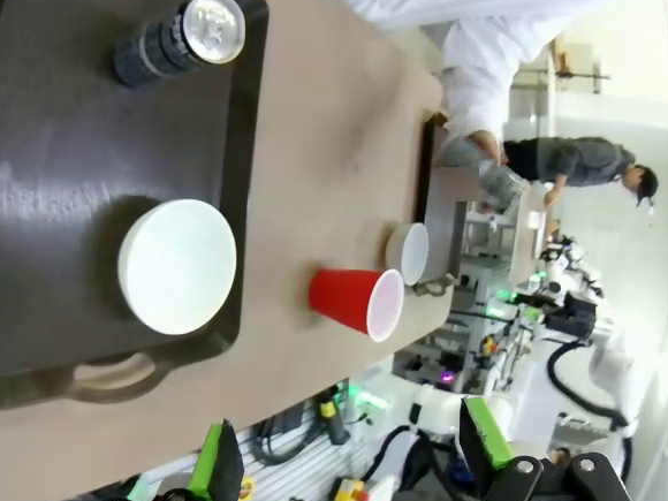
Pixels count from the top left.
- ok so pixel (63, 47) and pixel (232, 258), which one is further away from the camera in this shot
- pixel (232, 258)
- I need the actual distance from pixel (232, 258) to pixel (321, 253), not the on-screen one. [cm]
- 31.6 cm
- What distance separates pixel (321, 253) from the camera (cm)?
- 70.2 cm
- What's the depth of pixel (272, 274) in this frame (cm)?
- 59.8 cm
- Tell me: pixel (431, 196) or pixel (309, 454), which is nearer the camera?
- pixel (431, 196)
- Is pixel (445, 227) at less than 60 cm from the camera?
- nope
